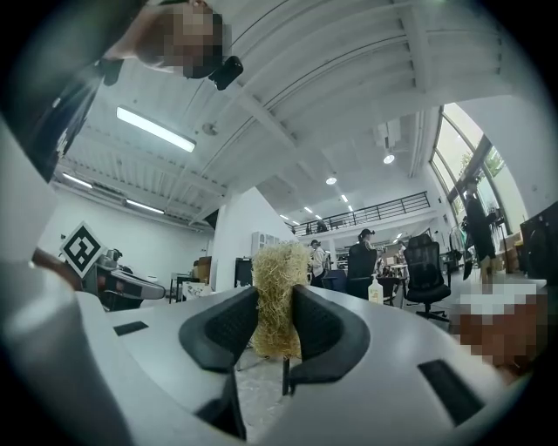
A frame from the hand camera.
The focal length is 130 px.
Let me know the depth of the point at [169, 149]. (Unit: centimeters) I'd estimate 169.9 centimeters.
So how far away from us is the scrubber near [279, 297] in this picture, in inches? It's roughly 3.5 inches from the lens.
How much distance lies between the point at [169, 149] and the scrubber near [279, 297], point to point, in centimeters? I get 273.9 centimeters.
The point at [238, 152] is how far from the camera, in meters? I'd estimate 1.915 meters.
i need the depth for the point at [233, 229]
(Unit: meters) About 2.382 meters from the camera.
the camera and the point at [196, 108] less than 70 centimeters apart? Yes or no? no
